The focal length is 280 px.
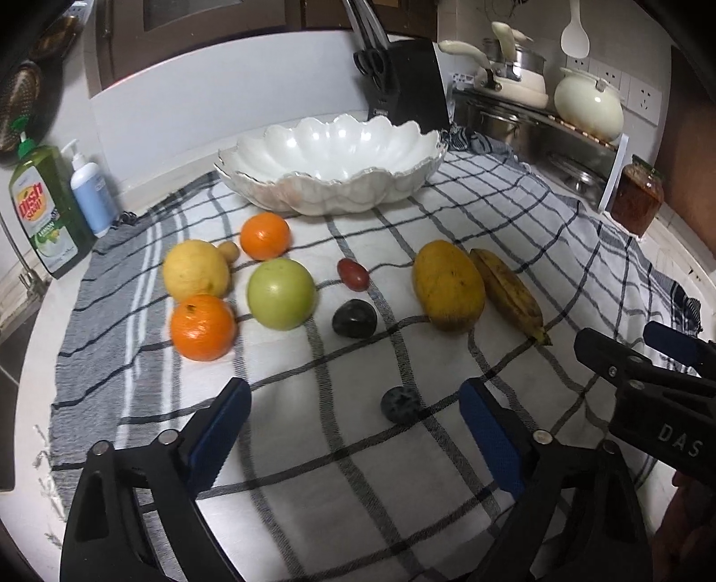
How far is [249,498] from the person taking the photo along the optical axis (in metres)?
0.114

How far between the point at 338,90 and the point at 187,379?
0.546m

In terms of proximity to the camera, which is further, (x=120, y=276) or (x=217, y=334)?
(x=120, y=276)

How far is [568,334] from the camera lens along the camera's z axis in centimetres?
17.7

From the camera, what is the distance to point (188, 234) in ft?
0.929

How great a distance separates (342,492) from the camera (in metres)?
0.119

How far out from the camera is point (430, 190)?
0.332m

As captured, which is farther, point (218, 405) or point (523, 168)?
point (523, 168)

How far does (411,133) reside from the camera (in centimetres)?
34.3

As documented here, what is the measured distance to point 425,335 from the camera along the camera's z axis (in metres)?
0.182

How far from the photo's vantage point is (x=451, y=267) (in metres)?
0.179

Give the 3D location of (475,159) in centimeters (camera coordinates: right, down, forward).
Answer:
(22.9, -27.5, 43.5)

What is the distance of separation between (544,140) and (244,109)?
620mm

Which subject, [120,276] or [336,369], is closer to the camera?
[336,369]

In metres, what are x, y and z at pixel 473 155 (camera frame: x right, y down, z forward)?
(0.233, -0.292, 0.449)

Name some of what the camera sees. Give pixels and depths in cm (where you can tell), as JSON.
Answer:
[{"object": "red grape", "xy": [352, 274], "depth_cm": 20.5}, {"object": "checked cloth", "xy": [515, 215], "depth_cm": 29.7}, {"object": "white bowl", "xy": [331, 166], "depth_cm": 37.8}, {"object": "tiny tan fruit", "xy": [227, 252]}, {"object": "small dark berry", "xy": [399, 404], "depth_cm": 13.9}, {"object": "green apple", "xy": [281, 293], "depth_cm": 16.6}]

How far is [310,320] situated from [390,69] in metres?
0.434

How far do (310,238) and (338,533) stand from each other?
0.241 m
